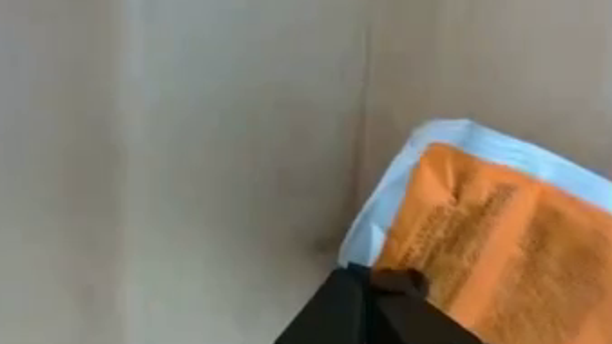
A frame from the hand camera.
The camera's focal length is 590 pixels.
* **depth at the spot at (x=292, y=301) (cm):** 12.2
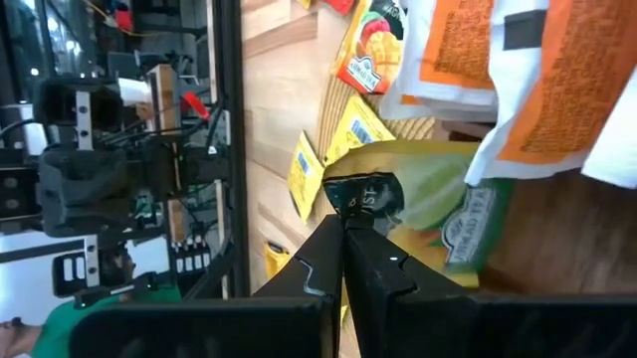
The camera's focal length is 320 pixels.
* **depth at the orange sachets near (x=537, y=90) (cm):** 6.4
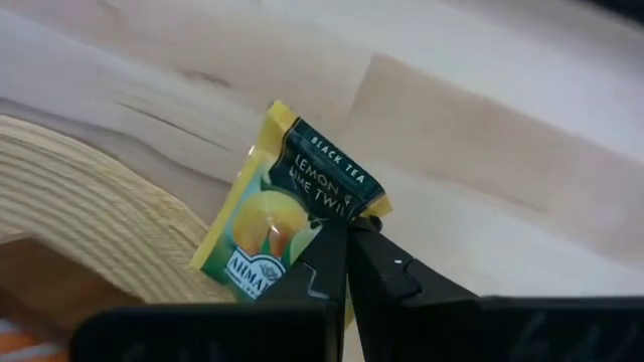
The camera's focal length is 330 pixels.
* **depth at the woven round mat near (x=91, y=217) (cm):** 14.3
